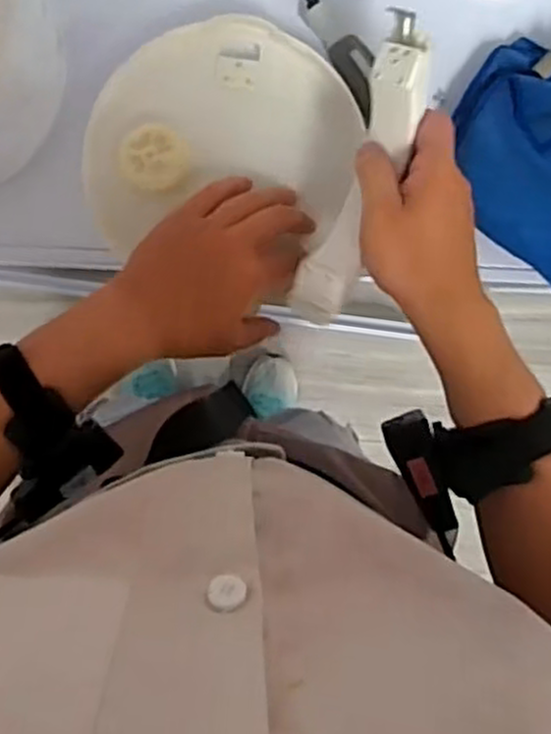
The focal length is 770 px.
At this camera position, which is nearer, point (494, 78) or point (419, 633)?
point (419, 633)

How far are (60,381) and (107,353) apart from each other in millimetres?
33

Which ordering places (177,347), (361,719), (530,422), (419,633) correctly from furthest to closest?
(177,347), (530,422), (419,633), (361,719)

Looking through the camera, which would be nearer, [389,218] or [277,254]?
[389,218]

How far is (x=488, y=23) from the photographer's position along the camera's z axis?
57.5cm

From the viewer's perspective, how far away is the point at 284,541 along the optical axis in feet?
1.168

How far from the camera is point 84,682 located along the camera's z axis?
26.4 centimetres

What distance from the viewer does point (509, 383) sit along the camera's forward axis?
450 mm

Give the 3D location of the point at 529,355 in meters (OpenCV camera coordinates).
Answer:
(0.547, -0.035, 1.661)

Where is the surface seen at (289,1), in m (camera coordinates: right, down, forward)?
(0.011, -0.283, 0.552)

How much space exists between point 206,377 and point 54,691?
4.254 ft

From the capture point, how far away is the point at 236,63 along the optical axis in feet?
1.798

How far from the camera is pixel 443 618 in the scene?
0.326 m

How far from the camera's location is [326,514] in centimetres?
37.0

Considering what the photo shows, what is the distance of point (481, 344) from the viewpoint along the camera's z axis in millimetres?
454

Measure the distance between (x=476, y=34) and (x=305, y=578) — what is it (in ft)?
1.462

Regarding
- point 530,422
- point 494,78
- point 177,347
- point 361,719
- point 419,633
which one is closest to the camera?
point 361,719

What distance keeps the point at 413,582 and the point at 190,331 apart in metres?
0.217

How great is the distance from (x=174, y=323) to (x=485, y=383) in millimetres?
195

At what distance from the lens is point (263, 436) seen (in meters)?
0.646

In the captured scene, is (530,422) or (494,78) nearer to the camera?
(530,422)

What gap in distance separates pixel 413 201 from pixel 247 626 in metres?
0.265

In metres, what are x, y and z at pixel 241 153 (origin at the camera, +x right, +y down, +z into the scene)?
(-0.026, -0.165, 0.567)
